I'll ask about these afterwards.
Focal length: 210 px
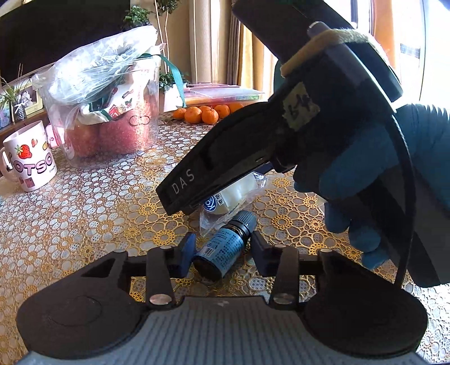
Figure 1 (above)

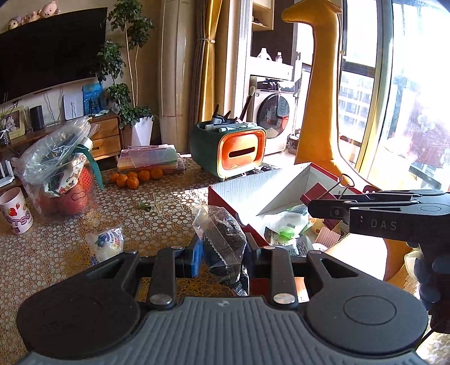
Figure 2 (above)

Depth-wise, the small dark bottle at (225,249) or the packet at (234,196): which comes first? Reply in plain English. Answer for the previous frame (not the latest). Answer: The small dark bottle is closer to the camera.
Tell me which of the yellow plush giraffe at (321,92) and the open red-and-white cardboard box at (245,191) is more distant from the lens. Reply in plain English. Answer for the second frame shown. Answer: The yellow plush giraffe is the more distant one.
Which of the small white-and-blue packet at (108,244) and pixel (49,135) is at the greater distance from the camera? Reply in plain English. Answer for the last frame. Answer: Looks like pixel (49,135).
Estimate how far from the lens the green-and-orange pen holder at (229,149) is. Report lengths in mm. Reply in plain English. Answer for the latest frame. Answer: 560 millimeters or so.
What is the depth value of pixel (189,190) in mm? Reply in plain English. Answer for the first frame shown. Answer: I'd say 106 millimeters.
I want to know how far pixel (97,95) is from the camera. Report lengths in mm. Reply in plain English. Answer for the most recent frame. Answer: 1536 millimeters or so.
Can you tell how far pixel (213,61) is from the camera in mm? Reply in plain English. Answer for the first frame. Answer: Close to 1449 millimeters.
